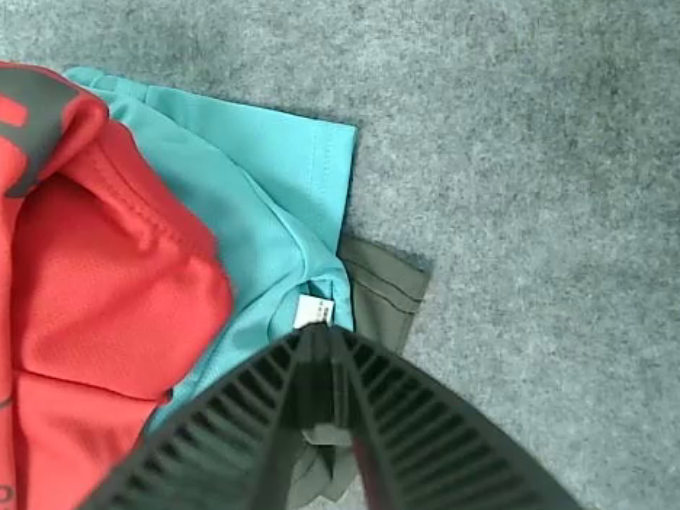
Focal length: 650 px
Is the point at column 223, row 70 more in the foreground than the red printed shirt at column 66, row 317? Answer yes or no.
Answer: No.
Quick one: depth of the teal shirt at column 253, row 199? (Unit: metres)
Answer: 0.24 metres.
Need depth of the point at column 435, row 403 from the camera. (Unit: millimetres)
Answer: 104 millimetres.
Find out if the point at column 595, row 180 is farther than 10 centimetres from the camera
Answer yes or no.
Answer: Yes.
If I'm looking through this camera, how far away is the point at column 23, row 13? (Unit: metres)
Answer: 0.29 metres.
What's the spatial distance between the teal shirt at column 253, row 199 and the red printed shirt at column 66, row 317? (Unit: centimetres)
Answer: 8 centimetres.
